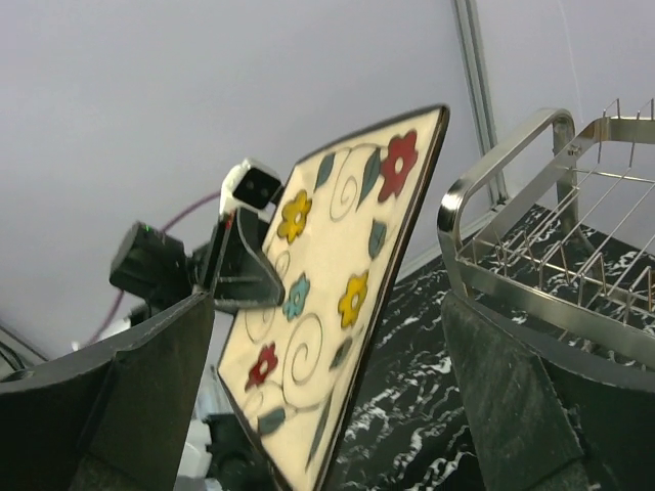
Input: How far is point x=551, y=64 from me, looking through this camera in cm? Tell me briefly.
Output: The camera is 66.3 cm from point x=551, y=64.
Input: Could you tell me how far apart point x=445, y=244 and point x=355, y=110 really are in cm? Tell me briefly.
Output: Roughly 48.9 cm in a straight line.
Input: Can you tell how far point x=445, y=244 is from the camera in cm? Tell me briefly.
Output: Somewhere near 36.3 cm.
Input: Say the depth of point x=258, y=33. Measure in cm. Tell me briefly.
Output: It's roughly 65.2 cm from the lens.
